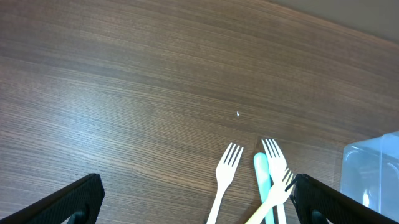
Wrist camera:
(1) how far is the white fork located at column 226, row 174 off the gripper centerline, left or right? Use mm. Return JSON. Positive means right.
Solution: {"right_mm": 37}
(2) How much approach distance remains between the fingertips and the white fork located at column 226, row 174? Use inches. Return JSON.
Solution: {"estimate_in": 5.8}
